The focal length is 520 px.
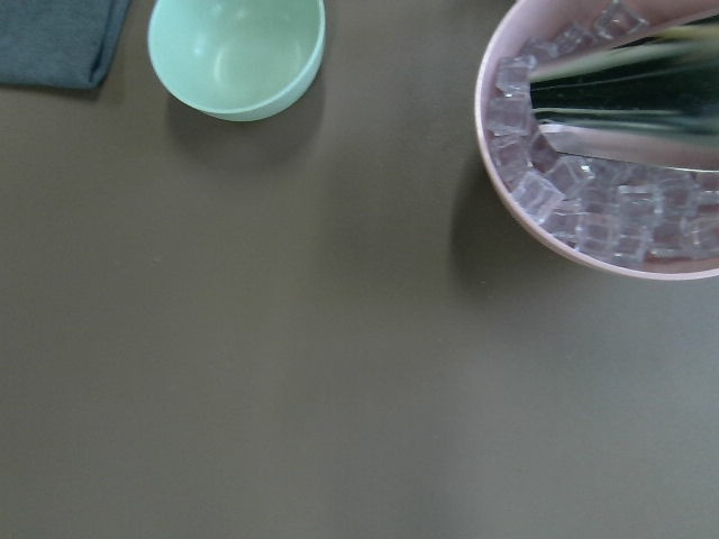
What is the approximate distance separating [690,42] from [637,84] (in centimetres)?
3.2

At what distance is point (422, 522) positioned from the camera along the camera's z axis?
35.9 cm

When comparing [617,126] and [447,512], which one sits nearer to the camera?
[617,126]

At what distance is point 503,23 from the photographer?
0.988ft

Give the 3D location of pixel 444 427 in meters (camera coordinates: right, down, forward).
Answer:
(0.059, 0.113, 0.367)

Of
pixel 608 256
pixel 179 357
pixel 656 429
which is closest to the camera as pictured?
pixel 608 256

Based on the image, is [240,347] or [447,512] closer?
[447,512]

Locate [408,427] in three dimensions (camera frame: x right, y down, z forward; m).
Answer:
(0.034, 0.114, 0.370)

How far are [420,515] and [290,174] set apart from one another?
269 millimetres

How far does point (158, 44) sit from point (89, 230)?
0.159m

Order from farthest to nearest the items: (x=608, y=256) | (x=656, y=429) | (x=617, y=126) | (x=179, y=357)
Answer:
(x=179, y=357) → (x=656, y=429) → (x=608, y=256) → (x=617, y=126)

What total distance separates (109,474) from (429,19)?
432mm

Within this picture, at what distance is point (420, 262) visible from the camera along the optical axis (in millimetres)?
387

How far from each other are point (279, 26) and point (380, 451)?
341 mm

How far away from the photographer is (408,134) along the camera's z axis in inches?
15.86

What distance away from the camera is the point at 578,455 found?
0.353 metres

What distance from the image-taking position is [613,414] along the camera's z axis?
0.354 metres

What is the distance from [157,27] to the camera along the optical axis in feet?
1.329

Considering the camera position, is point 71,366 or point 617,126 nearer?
point 617,126

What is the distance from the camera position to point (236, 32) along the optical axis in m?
0.430

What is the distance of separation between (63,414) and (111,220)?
0.516 feet

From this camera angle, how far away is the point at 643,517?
34.2cm

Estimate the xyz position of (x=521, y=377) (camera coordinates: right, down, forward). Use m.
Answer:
(0.113, 0.077, 0.365)
